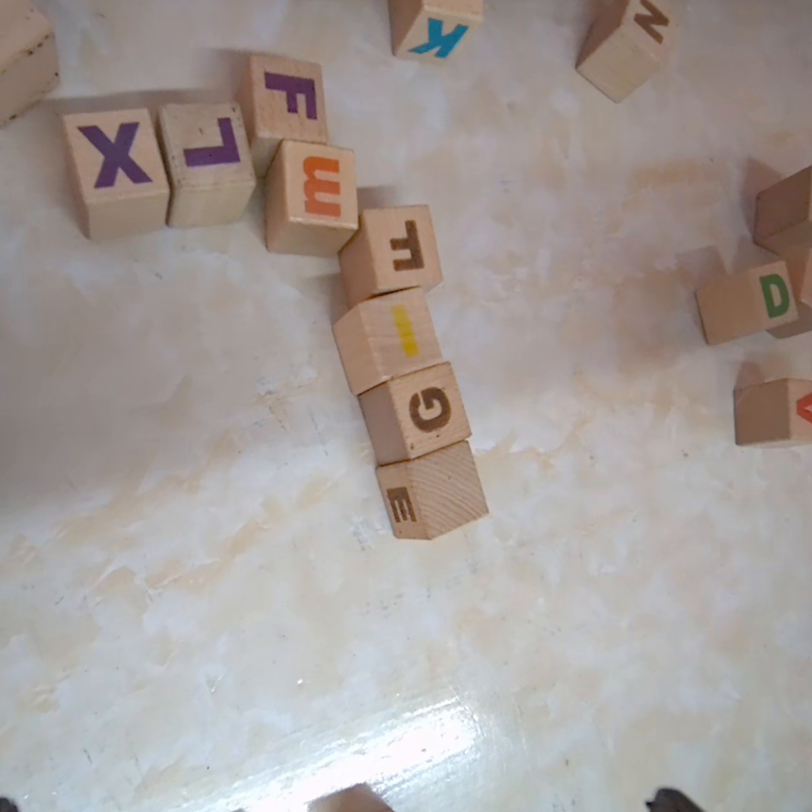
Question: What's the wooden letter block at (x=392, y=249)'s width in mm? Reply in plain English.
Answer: The width of the wooden letter block at (x=392, y=249) is 39 mm.

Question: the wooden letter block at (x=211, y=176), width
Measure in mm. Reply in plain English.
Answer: A gripper closing on the wooden letter block at (x=211, y=176) needs an opening of about 30 mm.

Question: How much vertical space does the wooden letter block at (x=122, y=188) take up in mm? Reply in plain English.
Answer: As it sits, the wooden letter block at (x=122, y=188) is 29 mm tall.

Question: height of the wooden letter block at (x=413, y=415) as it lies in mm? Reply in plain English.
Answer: In this pose, the height of the wooden letter block at (x=413, y=415) is 29 mm.

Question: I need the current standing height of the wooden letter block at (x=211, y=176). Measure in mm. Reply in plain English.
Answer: As it sits, the wooden letter block at (x=211, y=176) is 29 mm tall.

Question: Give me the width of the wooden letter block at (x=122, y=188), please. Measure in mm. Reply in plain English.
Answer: Measured across, the wooden letter block at (x=122, y=188) comes to 30 mm.

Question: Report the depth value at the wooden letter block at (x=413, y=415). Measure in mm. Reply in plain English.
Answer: Looking through the camera, the wooden letter block at (x=413, y=415) is about 237 mm away.

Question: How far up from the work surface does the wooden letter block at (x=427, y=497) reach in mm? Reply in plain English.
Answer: In this pose, the height of the wooden letter block at (x=427, y=497) is 30 mm.

